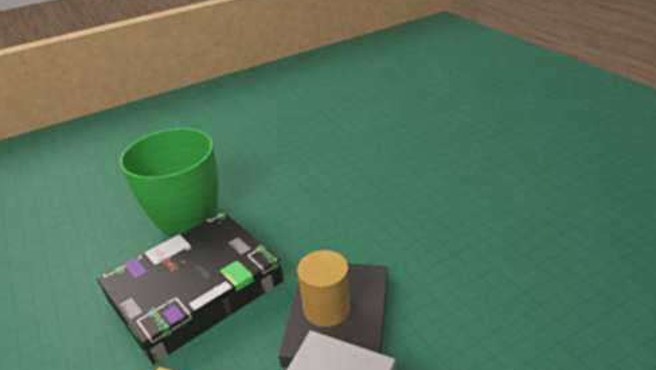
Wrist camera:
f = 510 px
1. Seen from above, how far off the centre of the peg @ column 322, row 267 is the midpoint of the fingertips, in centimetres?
20.3
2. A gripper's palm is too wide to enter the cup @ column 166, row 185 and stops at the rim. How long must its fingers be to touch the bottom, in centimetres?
8.2
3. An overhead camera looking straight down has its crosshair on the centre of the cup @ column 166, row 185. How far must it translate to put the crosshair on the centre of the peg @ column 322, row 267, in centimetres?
20.6
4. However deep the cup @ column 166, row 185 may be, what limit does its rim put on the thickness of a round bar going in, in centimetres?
8.4
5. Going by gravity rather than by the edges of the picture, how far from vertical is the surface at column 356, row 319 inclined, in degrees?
90
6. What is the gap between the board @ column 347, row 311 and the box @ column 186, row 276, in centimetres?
1.8
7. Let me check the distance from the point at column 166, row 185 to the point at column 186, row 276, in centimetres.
8.7
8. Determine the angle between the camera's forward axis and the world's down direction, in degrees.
54
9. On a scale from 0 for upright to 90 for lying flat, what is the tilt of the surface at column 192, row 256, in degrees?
90
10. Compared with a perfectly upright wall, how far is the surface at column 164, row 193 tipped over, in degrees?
3
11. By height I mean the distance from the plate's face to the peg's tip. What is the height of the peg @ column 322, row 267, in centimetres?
4.6
